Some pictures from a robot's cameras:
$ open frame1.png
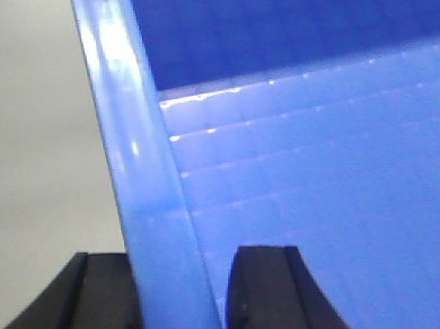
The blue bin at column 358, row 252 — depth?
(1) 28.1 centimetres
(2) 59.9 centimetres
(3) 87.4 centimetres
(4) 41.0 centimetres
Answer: (1) 28.1 centimetres
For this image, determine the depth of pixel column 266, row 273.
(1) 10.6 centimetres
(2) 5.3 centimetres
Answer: (1) 10.6 centimetres
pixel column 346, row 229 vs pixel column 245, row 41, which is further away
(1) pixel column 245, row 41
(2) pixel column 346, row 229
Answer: (1) pixel column 245, row 41
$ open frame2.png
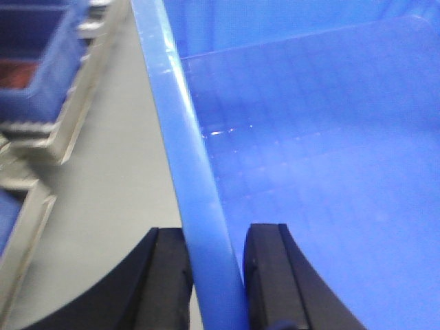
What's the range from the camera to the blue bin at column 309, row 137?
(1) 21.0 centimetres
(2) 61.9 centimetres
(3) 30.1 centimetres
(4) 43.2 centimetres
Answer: (3) 30.1 centimetres
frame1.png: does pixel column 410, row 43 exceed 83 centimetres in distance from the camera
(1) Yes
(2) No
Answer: (2) No
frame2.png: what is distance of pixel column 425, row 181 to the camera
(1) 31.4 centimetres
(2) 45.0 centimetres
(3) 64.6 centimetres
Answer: (1) 31.4 centimetres
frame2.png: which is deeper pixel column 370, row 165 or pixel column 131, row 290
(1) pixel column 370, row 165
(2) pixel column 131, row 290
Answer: (1) pixel column 370, row 165
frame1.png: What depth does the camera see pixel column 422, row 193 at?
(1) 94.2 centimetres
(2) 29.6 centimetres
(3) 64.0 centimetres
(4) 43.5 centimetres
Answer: (2) 29.6 centimetres
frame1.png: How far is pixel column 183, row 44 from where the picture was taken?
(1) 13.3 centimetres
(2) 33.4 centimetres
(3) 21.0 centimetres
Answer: (2) 33.4 centimetres
